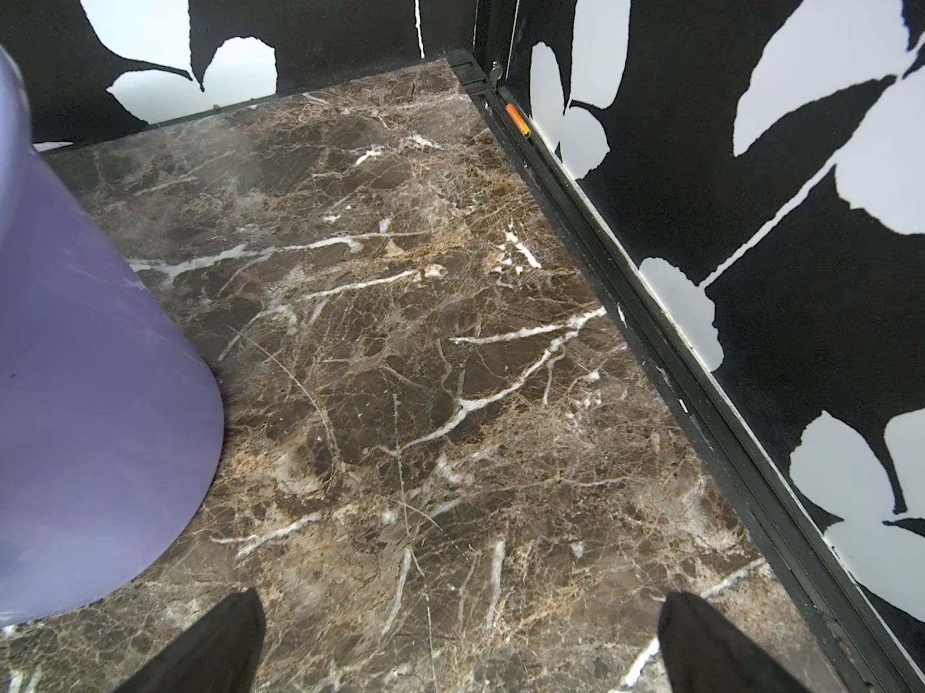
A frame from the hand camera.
[INFO] gripper approach distance the purple bucket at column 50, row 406: 5.0 centimetres
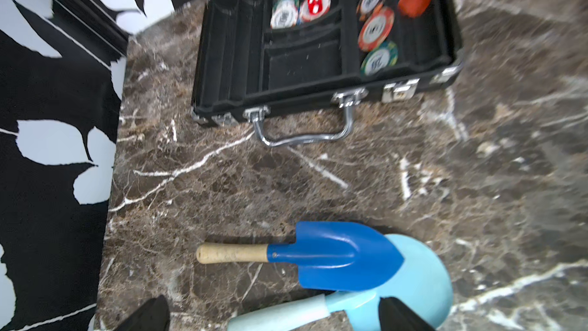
[INFO] gripper approach distance the blue shovel at column 345, row 258: 8.6 centimetres
